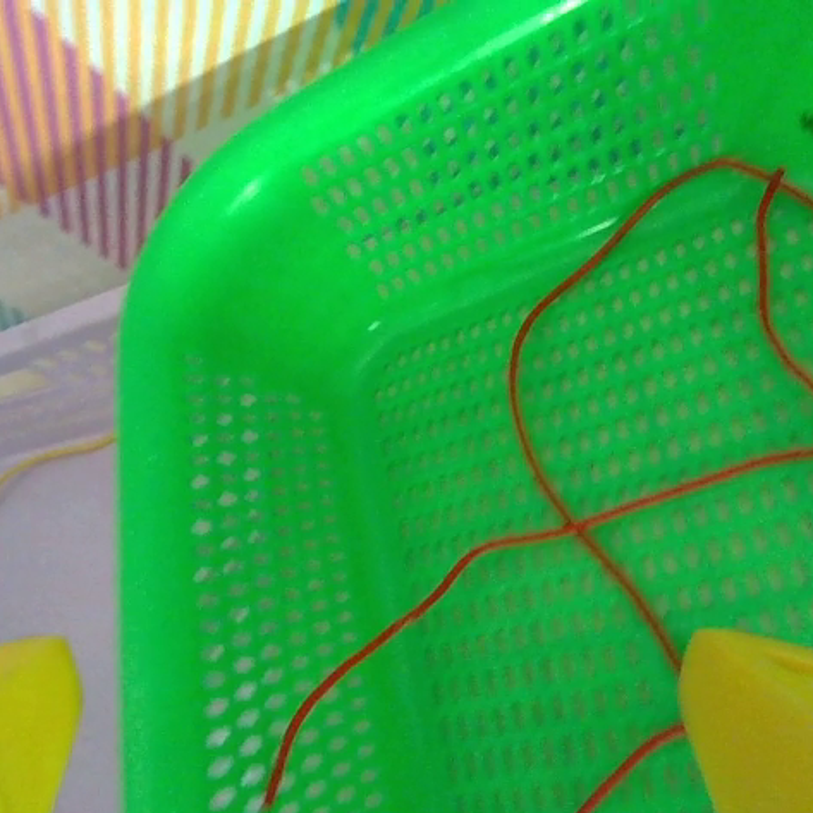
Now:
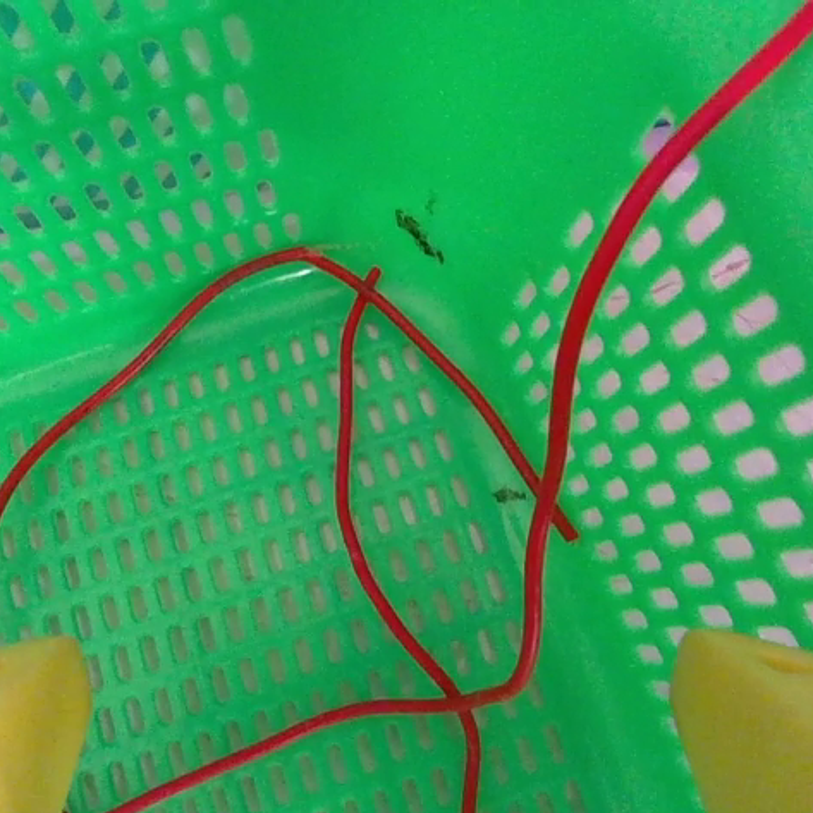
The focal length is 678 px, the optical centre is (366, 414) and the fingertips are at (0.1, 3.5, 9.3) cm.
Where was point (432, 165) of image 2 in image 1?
out of view
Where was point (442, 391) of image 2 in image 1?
out of view
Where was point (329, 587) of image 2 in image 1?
[755, 383]
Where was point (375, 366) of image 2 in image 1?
[783, 238]
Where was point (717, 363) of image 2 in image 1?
out of view
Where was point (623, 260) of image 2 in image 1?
out of view
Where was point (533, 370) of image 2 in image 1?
out of view
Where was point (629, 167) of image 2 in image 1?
out of view
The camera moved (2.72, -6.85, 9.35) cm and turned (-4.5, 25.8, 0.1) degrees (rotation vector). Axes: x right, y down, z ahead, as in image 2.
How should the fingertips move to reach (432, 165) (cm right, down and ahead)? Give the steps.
Match in image 1: out of view, so can't triangulate
Estimated depth ≈ 13.8 cm
Right of the camera = (x - centre x) * depth / focal length = (432 - 366) * 13.8 / 678 = 1.3 cm
Down from the camera = (y - centre y) * depth / focal length = (165 - 414) * 13.8 / 678 = -5.1 cm
Offset = (right, down, depth) - fingertips = (1.3, -5.1, 13.8) - (0.1, 3.5, 9.3) = (1.2, -8.6, 4.5) cm
Is that point where the fingertips would close? no
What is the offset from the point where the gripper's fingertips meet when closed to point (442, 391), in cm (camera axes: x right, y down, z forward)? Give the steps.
Match in image 1: out of view, so can't triangulate
Estimated depth ≈ 16.4 cm
Right of the camera = (x - centre x) * depth / focal length = (442 - 366) * 16.4 / 678 = 1.8 cm
Down from the camera = (y - centre y) * depth / focal length = (391 - 414) * 16.4 / 678 = -0.6 cm
Offset = (right, down, depth) - fingertips = (1.8, -0.6, 16.4) - (0.1, 3.5, 9.3) = (1.7, -4.1, 7.1) cm
Is that point where the fingertips would close? no
